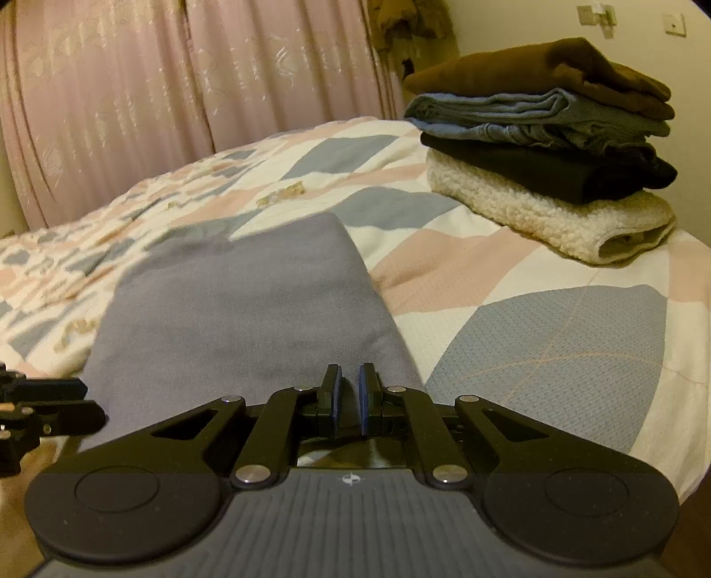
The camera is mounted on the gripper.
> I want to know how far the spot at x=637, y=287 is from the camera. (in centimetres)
approx. 15.1 cm
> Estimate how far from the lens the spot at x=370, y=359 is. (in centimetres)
approx. 14.6 cm
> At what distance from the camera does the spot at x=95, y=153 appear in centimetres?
approx. 142.7 cm
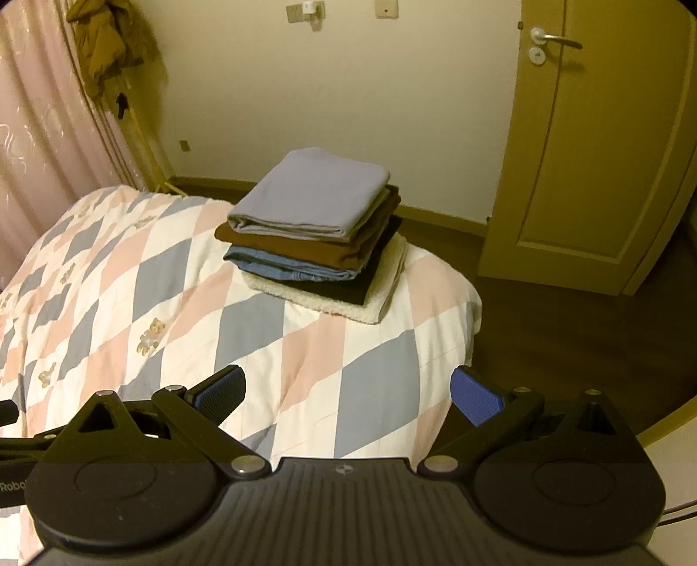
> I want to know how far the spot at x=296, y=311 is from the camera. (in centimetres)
approx. 59.3 cm
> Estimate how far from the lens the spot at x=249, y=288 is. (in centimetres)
approx. 64.0 cm
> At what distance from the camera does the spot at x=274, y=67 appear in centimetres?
approx. 124.6 cm
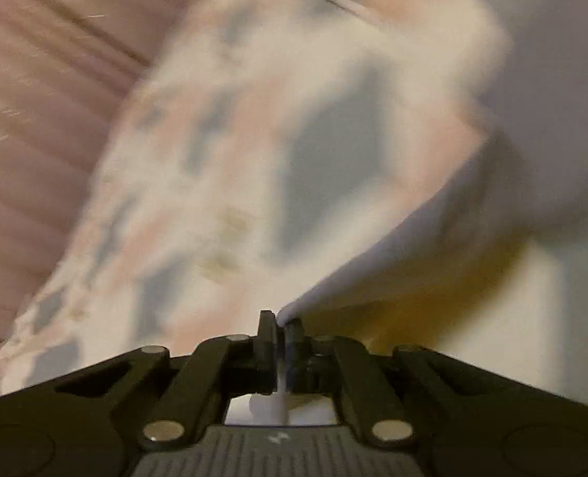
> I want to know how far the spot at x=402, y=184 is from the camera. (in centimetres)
approx. 24.7 cm
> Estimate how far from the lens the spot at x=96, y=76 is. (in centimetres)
approx. 126.8 cm
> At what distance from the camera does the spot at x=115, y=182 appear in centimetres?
approx. 70.3 cm
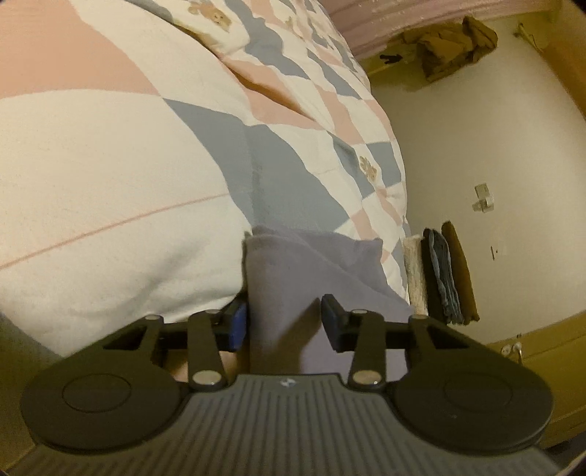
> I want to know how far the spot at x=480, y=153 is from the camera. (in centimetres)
approx. 144.3 cm
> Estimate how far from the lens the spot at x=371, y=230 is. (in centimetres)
approx. 43.7 cm
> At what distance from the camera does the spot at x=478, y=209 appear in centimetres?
approx. 141.6 cm
